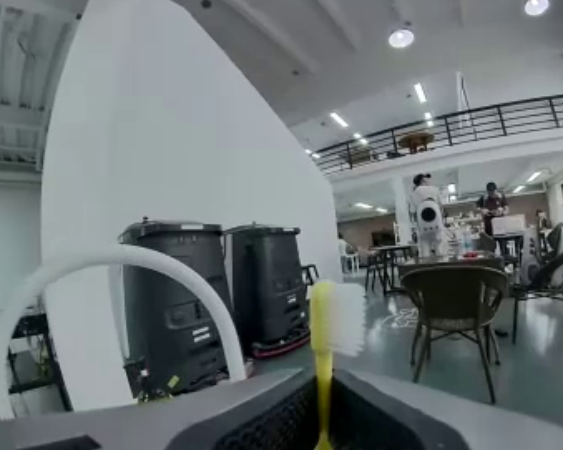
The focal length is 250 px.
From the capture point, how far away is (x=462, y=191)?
4.69 metres

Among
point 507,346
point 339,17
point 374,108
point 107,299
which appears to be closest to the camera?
point 107,299

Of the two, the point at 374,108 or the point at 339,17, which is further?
the point at 374,108

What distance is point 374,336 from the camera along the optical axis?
200.2cm

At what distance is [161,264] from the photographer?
0.20 metres

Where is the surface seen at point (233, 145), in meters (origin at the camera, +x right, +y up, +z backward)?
(-0.511, 0.832, -2.611)

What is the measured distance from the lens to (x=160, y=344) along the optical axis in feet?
3.93

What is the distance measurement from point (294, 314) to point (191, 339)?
0.98 m

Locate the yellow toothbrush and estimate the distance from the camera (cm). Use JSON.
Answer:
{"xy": [319, 329], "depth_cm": 10.1}

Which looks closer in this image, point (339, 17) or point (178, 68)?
point (178, 68)

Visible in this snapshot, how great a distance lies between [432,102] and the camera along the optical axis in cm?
478.3

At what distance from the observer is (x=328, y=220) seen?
4343 mm

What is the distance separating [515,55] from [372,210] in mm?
4615

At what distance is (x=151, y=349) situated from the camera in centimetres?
118.7

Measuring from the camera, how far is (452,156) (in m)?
4.35

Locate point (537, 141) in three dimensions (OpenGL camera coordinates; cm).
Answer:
(461.4, 169.7, -312.8)

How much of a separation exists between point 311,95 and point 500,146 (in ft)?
14.02

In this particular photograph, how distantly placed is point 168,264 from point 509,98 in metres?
6.23
